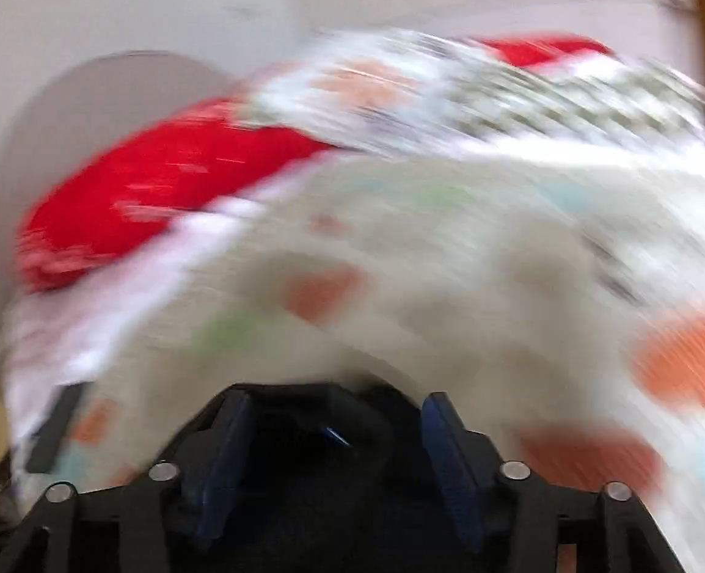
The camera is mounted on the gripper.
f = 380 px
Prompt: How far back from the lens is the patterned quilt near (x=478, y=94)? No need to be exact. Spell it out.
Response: fifty-one centimetres

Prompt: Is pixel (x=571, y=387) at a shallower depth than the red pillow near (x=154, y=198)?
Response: yep

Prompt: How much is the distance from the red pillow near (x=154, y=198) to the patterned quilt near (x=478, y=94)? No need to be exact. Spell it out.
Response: sixty-seven centimetres

